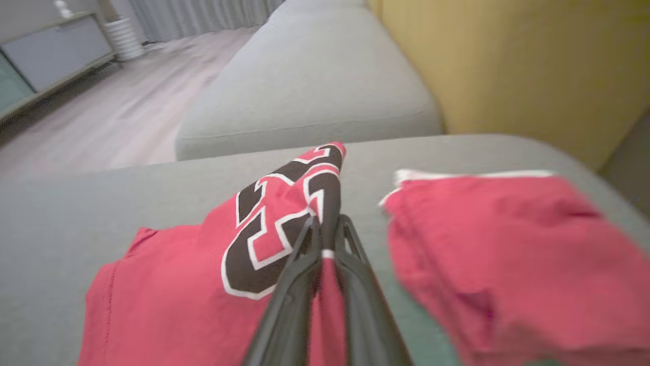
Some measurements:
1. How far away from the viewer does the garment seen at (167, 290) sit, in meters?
Looks like 0.156 meters.
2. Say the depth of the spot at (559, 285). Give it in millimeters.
145 millimeters, roughly.
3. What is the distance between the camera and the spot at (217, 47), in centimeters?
It's about 239.3 centimeters away.
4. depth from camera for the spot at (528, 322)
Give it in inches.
Looks like 4.6 inches.
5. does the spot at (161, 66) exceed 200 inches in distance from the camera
no
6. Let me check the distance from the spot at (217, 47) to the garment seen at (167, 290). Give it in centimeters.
approx 289.2 centimeters
